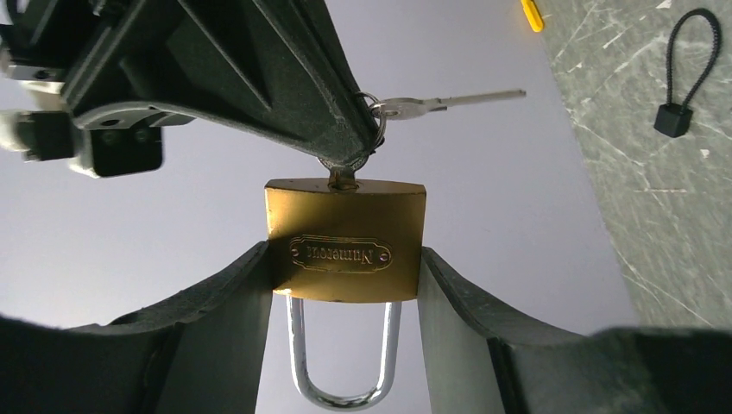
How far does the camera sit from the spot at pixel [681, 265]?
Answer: From the viewpoint of this photo, the spot at pixel [681, 265] is 0.537 metres away.
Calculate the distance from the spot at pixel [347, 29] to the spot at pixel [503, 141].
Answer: The segment joining the spot at pixel [347, 29] and the spot at pixel [503, 141] has a length of 0.382 metres.
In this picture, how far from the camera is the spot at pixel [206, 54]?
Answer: The spot at pixel [206, 54] appears at a camera distance of 0.132 metres.
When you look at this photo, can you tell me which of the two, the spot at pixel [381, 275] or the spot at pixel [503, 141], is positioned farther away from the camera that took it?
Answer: When the spot at pixel [381, 275] and the spot at pixel [503, 141] are compared by camera distance, the farther is the spot at pixel [503, 141].
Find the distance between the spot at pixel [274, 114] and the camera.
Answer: The photo places the spot at pixel [274, 114] at a depth of 0.127 metres.
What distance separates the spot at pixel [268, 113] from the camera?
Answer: From where the picture was taken, the spot at pixel [268, 113] is about 0.128 metres away.
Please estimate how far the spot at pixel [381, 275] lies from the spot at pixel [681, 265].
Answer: The straight-line distance between the spot at pixel [381, 275] and the spot at pixel [681, 265] is 0.609 metres.
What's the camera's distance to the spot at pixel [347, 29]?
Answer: The spot at pixel [347, 29] is at a depth of 0.744 metres.
